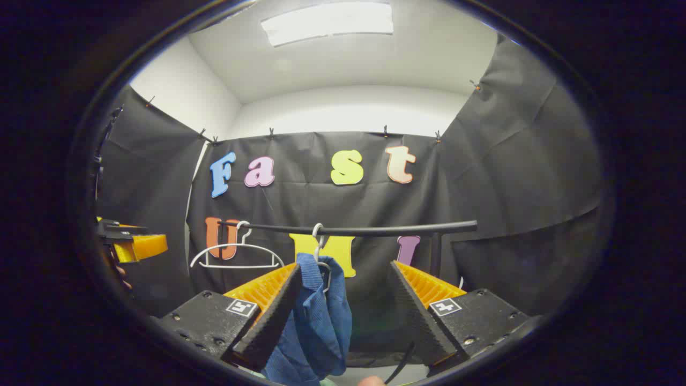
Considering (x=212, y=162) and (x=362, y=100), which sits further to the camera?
(x=362, y=100)

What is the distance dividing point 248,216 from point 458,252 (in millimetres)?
1160

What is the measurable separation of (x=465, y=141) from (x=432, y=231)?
0.741m

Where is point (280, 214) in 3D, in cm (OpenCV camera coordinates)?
(-33.8, 10.0, 86.2)

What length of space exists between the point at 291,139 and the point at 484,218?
3.888 feet

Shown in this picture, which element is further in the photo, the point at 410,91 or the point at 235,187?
the point at 410,91

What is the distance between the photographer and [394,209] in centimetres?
86.3

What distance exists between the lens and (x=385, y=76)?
1.574 meters

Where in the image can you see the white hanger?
(236, 260)

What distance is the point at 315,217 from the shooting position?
85.6 cm

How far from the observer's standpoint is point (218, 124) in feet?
4.580

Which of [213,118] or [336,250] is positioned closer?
[336,250]

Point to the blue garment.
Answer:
(316,321)

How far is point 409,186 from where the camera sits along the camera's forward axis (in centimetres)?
89.6

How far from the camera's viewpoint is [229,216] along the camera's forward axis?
79.3 centimetres

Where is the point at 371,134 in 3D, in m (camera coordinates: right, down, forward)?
(0.180, -0.467, 1.025)

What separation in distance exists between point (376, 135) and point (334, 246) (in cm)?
80.8

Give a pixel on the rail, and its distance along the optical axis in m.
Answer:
(364, 230), 0.284 m

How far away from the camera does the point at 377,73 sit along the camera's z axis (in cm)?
153.5

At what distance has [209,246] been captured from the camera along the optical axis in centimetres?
70.7
